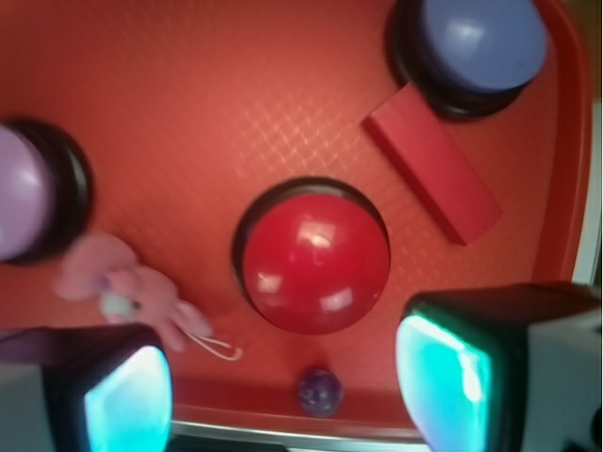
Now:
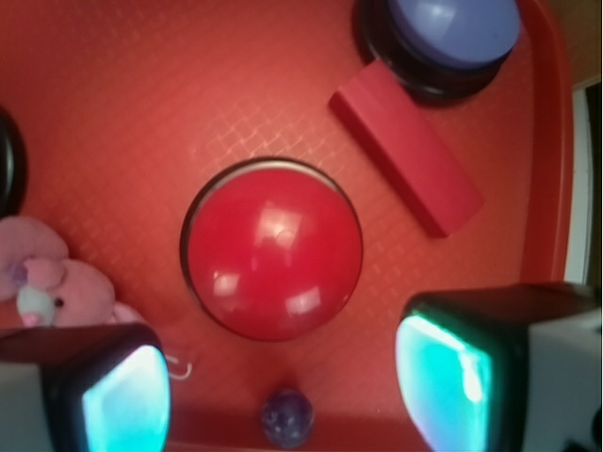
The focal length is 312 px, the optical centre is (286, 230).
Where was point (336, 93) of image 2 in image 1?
[369, 118]
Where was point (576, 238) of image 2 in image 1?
[588, 241]
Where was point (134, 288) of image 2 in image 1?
[191, 286]
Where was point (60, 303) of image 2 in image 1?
[137, 305]
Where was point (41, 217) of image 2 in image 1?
[110, 227]
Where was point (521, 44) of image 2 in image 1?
[549, 55]
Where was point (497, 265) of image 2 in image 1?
[510, 266]
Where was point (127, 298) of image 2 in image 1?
[188, 297]
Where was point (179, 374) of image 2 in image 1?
[229, 356]
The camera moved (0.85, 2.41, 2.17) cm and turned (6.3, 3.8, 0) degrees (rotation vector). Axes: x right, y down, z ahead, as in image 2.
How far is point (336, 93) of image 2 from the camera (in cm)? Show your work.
Match in image 1: (369, 118)
Lens distortion: small
Without the rotation = (369, 118) rotated by (-6.3, -3.8, 0) degrees = (345, 157)
Parallax in y = 157 - 93 = 64 px
Pixels from centre = 157 - 230 = -73 px
Depth = (focal length * move down - pixels from centre * move ahead) / parallax = (312 * 2.41 - (-73) * 2.17) / 64 = (751.92 - (-158.41)) / 64 = 910.33 / 64 = 14.2 cm
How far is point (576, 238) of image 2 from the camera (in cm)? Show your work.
Match in image 1: (588, 241)
Lens distortion: too large to triangulate
Depth by eye: about 18.7 cm
